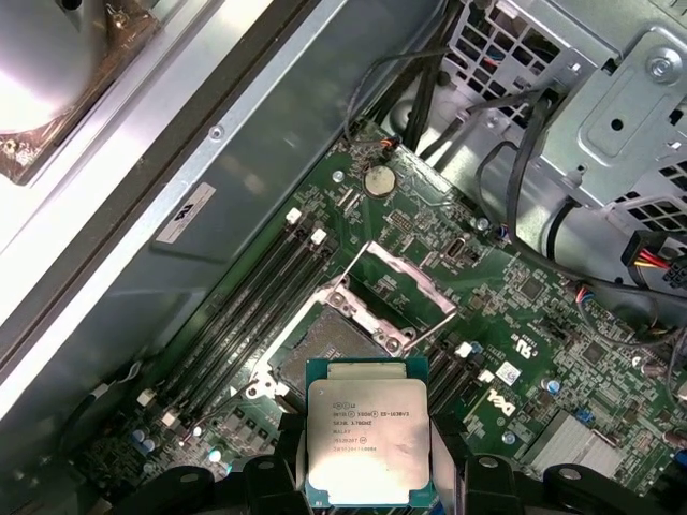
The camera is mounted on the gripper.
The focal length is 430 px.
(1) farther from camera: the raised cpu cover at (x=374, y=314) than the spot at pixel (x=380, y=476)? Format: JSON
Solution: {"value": true}
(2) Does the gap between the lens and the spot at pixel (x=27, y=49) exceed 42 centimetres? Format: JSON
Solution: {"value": false}
